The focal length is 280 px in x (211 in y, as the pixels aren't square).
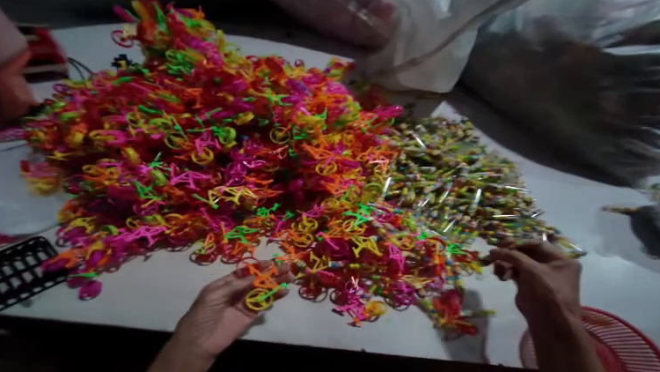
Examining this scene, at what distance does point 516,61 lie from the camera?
689mm

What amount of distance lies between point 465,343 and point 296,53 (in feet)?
3.229

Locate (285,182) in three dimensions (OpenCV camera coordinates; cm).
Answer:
(-7.3, -0.5, 44.8)

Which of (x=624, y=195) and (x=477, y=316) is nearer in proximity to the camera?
(x=477, y=316)

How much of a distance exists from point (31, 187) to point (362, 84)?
76.3cm

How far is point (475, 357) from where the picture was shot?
32.4 cm

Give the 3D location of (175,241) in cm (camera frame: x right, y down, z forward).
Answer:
(-23.0, 10.9, 38.6)

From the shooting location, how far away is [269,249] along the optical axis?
1.346 feet

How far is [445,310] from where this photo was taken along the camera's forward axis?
0.360 meters

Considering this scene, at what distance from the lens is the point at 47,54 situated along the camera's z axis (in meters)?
0.666

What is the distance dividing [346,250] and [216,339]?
198 mm

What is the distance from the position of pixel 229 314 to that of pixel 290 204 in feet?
0.760

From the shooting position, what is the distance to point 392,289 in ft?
1.202

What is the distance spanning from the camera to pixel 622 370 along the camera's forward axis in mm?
343

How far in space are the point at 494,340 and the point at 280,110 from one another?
1.695 ft

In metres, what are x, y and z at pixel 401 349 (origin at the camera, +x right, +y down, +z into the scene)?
(0.090, 0.273, 0.317)

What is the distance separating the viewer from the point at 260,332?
0.310m

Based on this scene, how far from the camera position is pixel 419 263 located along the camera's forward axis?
399 millimetres

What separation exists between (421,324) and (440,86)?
2.103 ft
